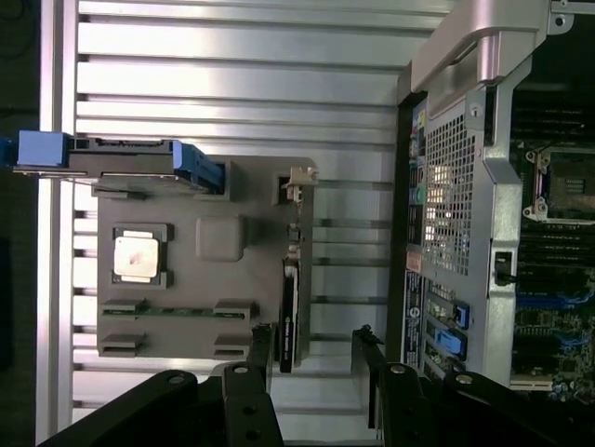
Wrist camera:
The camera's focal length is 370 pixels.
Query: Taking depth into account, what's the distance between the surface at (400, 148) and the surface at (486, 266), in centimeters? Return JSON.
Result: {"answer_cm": 18}
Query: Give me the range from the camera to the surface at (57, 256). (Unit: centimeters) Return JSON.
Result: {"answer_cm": 38}
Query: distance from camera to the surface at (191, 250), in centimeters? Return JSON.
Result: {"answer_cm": 37}
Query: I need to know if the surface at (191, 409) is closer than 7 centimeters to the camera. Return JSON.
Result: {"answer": false}
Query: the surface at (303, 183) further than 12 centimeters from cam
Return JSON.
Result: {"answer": true}
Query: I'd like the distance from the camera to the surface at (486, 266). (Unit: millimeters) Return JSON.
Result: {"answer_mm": 214}
